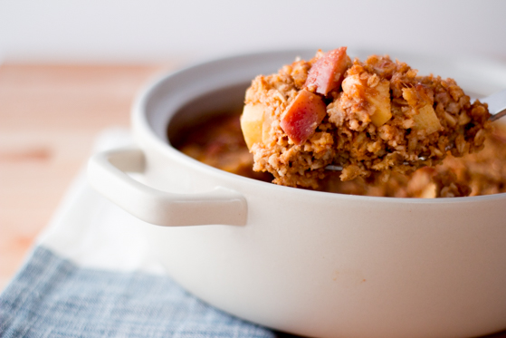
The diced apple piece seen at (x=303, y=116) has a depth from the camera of 301 mm.
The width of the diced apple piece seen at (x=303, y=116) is 13 mm.
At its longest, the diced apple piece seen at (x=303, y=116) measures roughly 18 mm.
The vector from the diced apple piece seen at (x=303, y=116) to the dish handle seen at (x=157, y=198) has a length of 62 mm.
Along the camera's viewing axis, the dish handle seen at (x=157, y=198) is 313 mm out.
